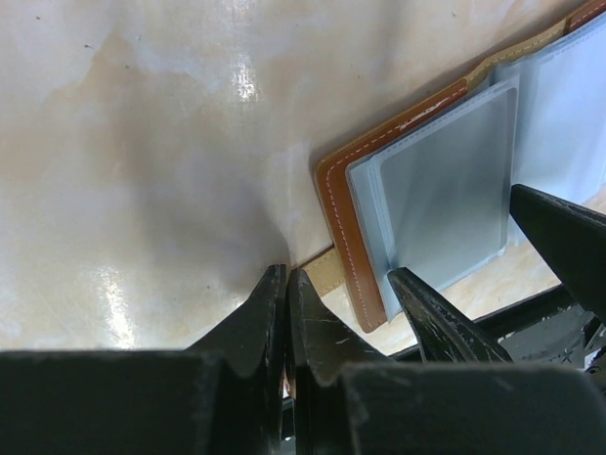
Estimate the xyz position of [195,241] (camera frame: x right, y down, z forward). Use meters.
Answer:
(-0.032, 0.004, 0.126)

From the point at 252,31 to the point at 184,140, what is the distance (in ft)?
0.103

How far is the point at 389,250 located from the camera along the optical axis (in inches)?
6.45

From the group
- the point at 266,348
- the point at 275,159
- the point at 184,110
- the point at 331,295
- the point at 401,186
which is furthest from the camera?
the point at 331,295

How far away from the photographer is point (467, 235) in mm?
183

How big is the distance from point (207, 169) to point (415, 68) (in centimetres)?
7.1

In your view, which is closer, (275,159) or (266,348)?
(266,348)

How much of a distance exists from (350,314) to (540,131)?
0.106 metres

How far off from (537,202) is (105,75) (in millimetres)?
162

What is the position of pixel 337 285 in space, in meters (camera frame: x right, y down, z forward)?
(0.014, 0.023, 0.171)

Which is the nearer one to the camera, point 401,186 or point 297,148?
point 297,148

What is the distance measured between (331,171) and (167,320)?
2.85 inches

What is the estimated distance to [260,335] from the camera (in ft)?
0.280

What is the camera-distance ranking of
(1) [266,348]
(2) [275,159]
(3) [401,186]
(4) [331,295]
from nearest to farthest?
(1) [266,348] → (2) [275,159] → (3) [401,186] → (4) [331,295]

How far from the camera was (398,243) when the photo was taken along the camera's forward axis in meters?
0.164

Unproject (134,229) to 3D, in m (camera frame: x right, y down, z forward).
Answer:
(-0.046, 0.001, 0.114)

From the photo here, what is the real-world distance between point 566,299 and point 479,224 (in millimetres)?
194

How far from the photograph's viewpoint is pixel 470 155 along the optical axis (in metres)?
0.156

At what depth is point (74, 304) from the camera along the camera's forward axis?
11.8cm

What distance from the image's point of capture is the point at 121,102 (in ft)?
0.310

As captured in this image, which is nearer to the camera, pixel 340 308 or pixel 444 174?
pixel 444 174

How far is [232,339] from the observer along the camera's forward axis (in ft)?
0.273

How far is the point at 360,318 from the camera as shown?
18.5cm
